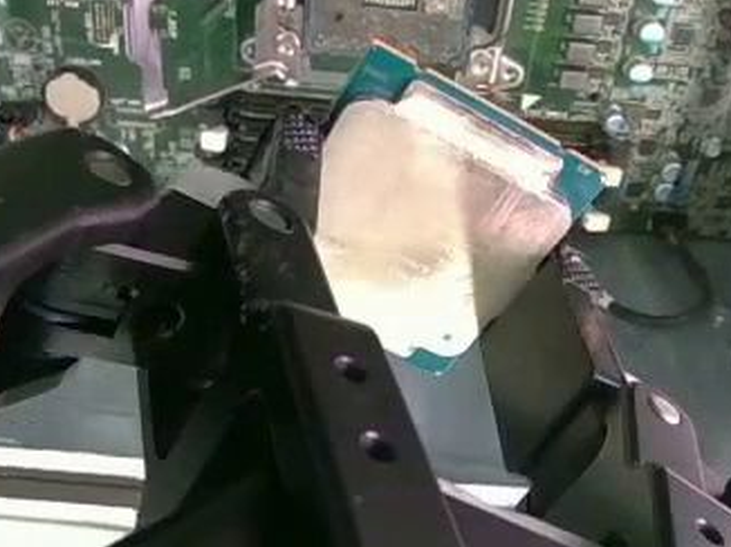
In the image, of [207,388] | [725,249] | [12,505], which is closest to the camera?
[207,388]

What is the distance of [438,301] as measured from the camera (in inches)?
6.13

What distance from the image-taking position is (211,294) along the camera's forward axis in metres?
0.11

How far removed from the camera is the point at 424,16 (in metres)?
0.31

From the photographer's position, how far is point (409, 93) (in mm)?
135

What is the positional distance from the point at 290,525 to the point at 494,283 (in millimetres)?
85

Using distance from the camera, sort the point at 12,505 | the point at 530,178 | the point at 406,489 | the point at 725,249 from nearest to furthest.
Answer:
the point at 406,489 < the point at 530,178 < the point at 12,505 < the point at 725,249

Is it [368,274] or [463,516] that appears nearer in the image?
[463,516]

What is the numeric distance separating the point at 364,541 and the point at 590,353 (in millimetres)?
70

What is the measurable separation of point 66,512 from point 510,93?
20.8 cm

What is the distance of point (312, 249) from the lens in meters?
0.11

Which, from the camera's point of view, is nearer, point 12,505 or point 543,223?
point 543,223

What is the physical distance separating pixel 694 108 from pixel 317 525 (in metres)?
0.30

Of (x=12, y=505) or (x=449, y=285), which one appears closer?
(x=449, y=285)

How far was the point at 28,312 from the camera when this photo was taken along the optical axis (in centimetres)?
10.0

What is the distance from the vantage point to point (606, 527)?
101 mm

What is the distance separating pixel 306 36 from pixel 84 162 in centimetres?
22.5

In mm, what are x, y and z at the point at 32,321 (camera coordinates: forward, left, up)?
(100, 37, -5)

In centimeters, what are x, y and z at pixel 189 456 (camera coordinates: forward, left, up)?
(9.8, 1.9, -2.0)

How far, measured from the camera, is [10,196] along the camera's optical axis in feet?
0.30

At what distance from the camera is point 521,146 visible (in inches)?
5.49

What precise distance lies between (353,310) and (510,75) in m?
0.19

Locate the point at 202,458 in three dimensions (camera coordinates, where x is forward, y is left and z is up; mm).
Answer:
(96, 17, -20)
